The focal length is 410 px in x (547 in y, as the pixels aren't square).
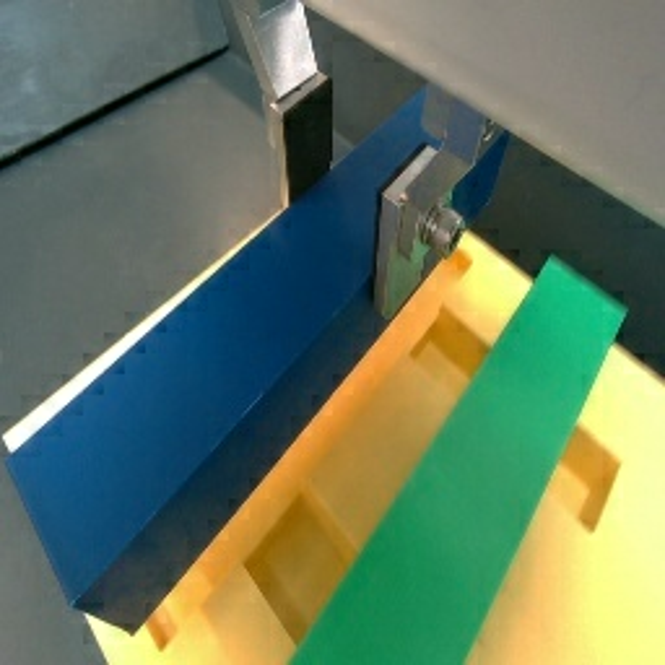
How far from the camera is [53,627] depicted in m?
0.184

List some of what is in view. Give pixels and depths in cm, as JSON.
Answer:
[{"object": "green bar", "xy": [479, 497], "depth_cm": 13.9}]

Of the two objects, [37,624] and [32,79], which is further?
[32,79]

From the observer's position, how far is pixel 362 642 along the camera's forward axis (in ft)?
0.386

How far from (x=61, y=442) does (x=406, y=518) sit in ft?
0.338

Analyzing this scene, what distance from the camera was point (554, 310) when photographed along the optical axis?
0.179 metres

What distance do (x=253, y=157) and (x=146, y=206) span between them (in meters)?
0.094

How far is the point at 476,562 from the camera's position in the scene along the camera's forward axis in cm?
12.9

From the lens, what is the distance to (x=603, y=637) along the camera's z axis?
0.144 m

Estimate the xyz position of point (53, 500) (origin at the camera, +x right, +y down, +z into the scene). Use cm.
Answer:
(-6.5, 3.0, 9.5)

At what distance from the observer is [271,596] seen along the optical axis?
16.6cm

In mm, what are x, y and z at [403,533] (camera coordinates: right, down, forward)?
(26, 50, 133)

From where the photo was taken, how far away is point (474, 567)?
129mm

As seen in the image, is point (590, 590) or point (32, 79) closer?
point (590, 590)

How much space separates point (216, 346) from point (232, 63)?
15.07 inches

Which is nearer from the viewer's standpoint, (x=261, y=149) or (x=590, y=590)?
(x=590, y=590)

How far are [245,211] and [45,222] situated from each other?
0.493 feet

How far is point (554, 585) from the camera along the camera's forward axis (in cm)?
15.1
